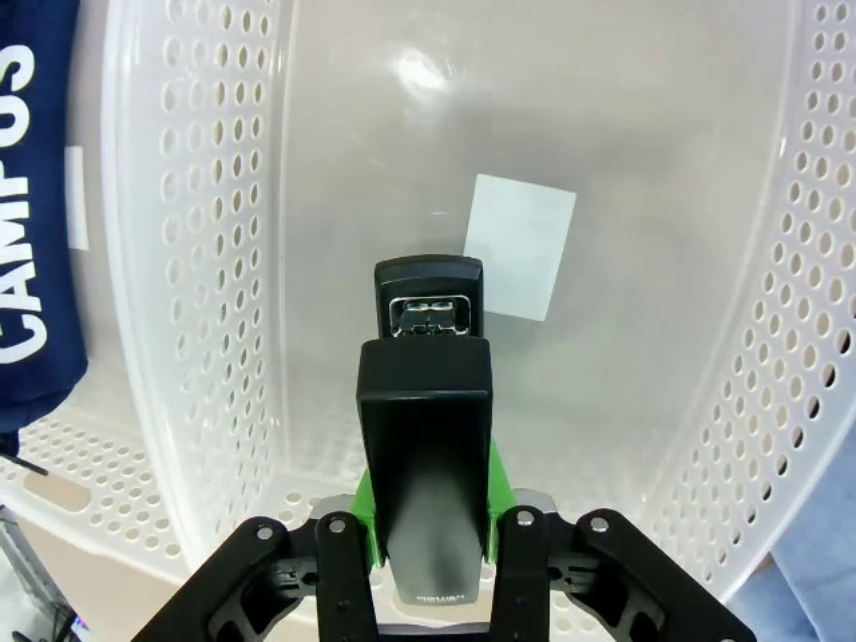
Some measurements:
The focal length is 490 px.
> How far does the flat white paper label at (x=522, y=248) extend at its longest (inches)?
about 1.9 inches
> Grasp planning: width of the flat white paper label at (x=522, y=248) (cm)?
about 3.5 centimeters
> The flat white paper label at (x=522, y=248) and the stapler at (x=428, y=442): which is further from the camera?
the flat white paper label
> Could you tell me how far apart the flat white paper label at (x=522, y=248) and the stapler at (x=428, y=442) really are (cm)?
about 9.7 centimeters
